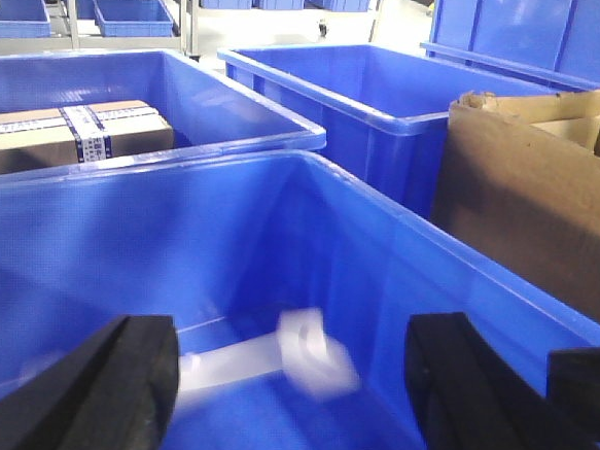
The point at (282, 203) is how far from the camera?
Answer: Approximately 47 centimeters
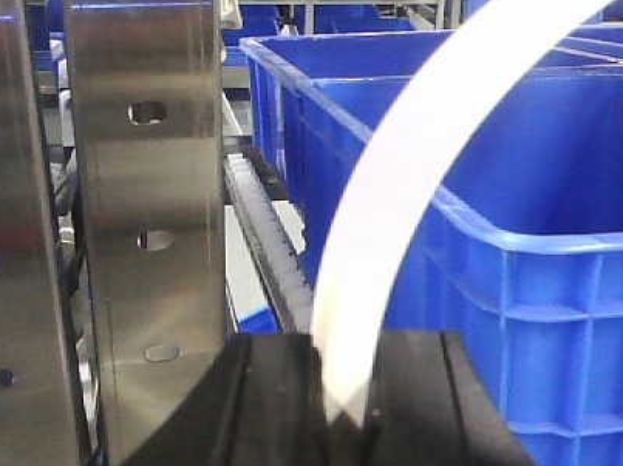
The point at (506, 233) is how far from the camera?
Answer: Approximately 28 centimeters
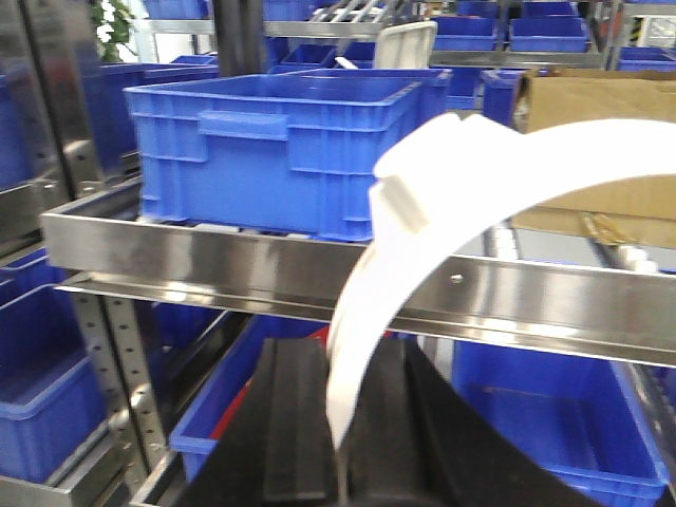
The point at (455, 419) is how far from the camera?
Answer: Approximately 8 centimeters
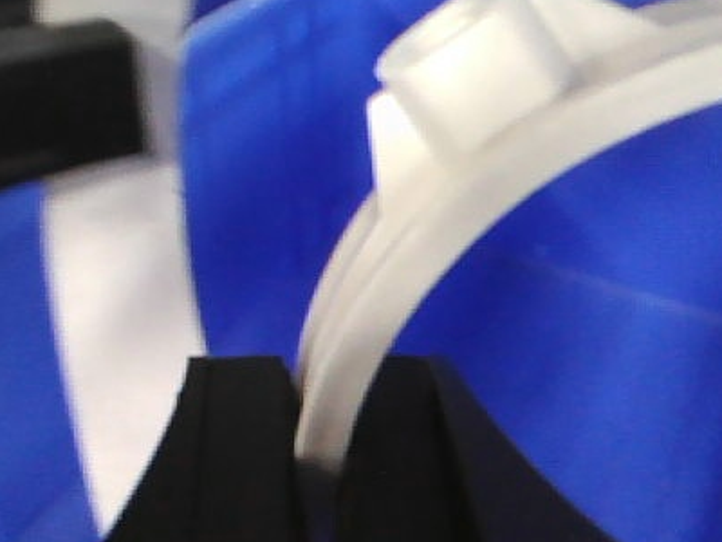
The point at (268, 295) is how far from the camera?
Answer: Approximately 48 centimeters
